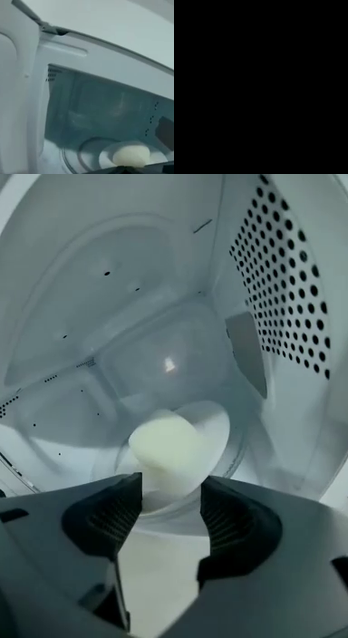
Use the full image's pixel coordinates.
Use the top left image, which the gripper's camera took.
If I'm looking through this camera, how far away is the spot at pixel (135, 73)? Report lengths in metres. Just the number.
0.104

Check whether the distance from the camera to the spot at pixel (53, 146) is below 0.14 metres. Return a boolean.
False

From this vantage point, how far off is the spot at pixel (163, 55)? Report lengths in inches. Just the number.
16.5

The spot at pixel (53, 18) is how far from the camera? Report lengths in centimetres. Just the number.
42.9

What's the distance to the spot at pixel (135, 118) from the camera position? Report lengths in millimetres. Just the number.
364

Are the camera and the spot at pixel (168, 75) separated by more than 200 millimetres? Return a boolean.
False

